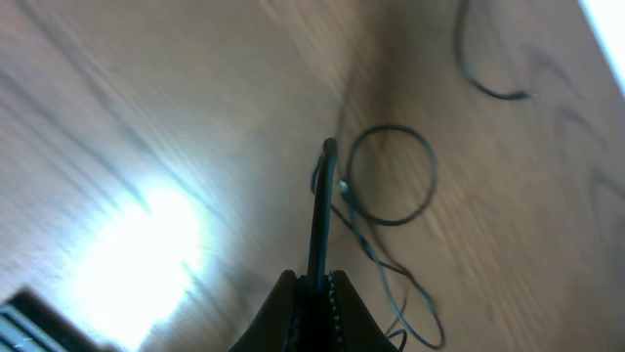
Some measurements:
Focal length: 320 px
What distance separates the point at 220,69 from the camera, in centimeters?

Somewhere near 33.9 cm.

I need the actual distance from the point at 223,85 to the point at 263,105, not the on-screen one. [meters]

Around 0.047 m, point to point.

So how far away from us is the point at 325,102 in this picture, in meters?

It's about 0.366 m away.

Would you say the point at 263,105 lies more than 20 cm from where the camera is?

Yes

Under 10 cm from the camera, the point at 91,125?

No

